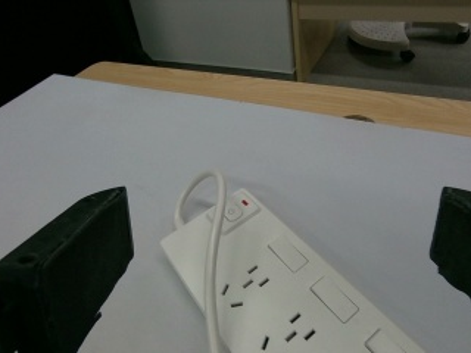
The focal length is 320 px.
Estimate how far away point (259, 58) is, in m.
1.55
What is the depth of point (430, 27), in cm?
180.6
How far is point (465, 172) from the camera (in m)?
0.28
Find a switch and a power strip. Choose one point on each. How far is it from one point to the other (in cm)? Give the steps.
Switch: at (324, 289), depth ≈ 20.5 cm
Power strip: at (292, 309), depth ≈ 19.9 cm
Gap in the image plane ≈ 2.4 cm
Depth gap = 20.5 - 19.9 = 0.6 cm
Total distance = sqrt(gap in the image plane^2 + depth gap^2) = sqrt(2.4^2 + 0.6^2) = 2.5 cm
